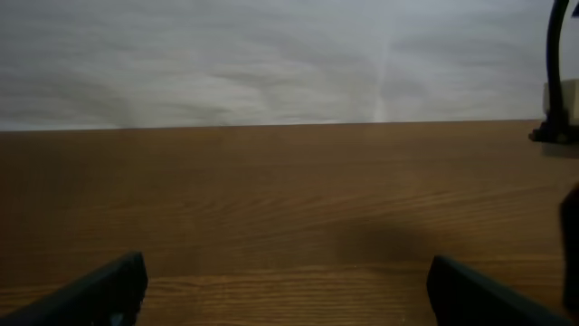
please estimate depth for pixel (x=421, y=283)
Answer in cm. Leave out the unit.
29.4
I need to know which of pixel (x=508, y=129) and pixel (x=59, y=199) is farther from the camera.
pixel (x=508, y=129)
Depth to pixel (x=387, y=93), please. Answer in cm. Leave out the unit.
62.7
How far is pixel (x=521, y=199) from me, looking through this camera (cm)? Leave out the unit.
41.3
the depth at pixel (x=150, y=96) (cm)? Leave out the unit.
59.8
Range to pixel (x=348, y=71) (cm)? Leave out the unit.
59.7
